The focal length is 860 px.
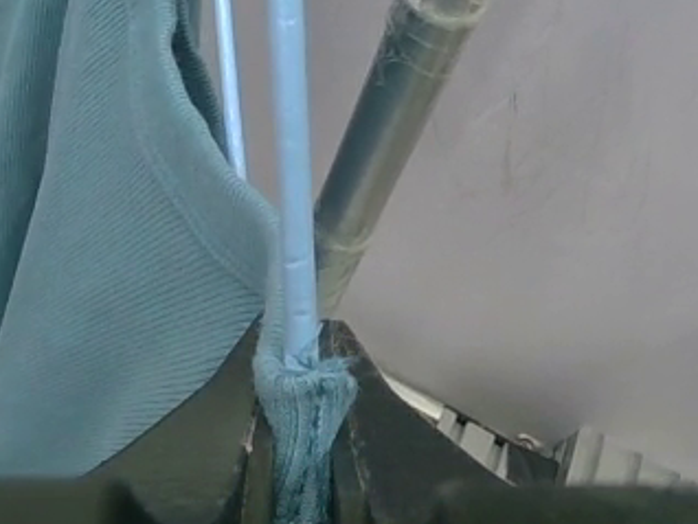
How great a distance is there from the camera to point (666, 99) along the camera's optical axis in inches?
15.23

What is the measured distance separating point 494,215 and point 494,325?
0.097 m

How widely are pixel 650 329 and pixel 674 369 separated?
0.038 metres

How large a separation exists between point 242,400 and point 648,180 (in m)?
0.361

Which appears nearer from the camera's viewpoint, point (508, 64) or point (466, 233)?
point (508, 64)

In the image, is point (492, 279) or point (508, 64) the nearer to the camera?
point (508, 64)

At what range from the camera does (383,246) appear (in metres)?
0.527

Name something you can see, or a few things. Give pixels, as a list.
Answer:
- hanger wire [277, 27]

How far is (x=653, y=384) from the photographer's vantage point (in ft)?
1.770

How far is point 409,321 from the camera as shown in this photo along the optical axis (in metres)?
0.571

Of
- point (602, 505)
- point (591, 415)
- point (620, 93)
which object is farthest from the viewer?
point (591, 415)

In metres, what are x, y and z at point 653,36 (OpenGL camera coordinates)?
(0.129, 0.096, -0.366)

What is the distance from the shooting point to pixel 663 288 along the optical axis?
47.2cm

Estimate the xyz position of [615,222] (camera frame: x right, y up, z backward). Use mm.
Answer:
(137, 21, -450)

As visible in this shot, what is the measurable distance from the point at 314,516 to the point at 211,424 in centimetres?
1.9

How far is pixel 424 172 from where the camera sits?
0.471 metres

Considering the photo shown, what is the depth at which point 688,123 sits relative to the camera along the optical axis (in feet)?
1.285

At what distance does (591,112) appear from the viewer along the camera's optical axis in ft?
1.329
